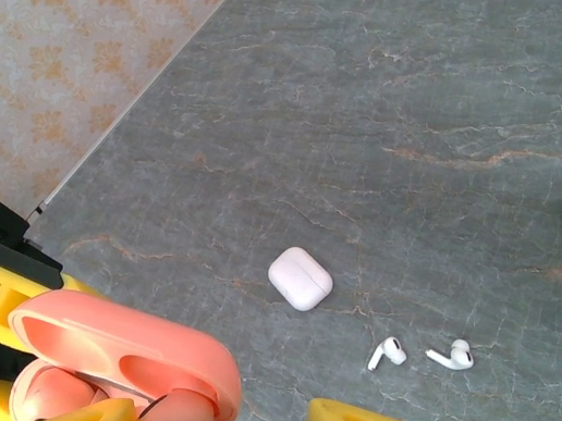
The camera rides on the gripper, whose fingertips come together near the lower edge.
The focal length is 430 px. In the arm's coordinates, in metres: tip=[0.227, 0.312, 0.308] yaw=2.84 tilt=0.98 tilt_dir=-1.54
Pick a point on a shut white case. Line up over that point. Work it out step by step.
Shut white case: pixel (301, 279)
Where the gripper would land: (221, 417)
Gap right in the image ≈ -0.049 m (measured in the arm's xy plane; from this camera angle, the point appears right of the landing spot)
Gap up in the image ≈ 0.143 m
Image right, in the arm's axes = (cos(yaw), sin(yaw)) = (cos(2.84), sin(2.84)) = (-0.955, 0.297)
Image up, in the arm's axes = (-sin(yaw), cos(yaw)) = (-0.297, -0.955)
Move = gap right × image right + gap up × image up = -0.049 × (-0.955, 0.297) + 0.143 × (-0.297, -0.955) = (0.004, -0.151) m
Goal = tip + move = (0.227, 0.312) + (0.004, -0.151) = (0.231, 0.161) m
Distance to move = √(0.004² + (-0.151)²) = 0.151 m
Already lined up (within 0.02 m)? 0.151 ≥ 0.02, so no
